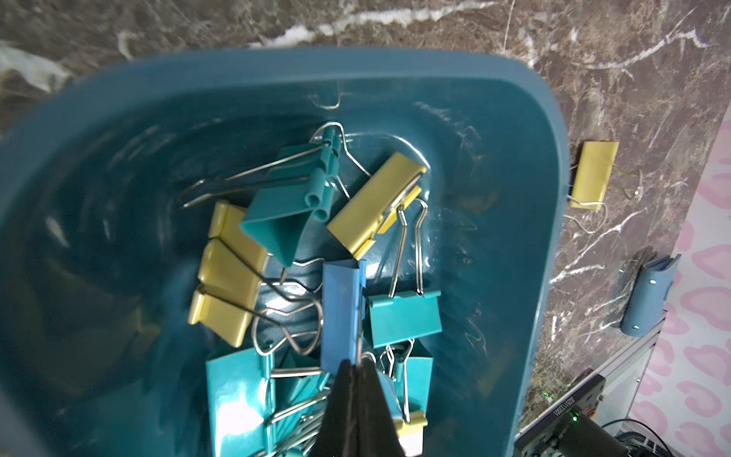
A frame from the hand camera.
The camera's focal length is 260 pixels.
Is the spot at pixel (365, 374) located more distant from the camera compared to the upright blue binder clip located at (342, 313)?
No
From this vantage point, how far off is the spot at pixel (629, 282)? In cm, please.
35.1
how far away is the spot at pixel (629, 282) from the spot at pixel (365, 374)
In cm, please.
46.1
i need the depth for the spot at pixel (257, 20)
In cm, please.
9.8
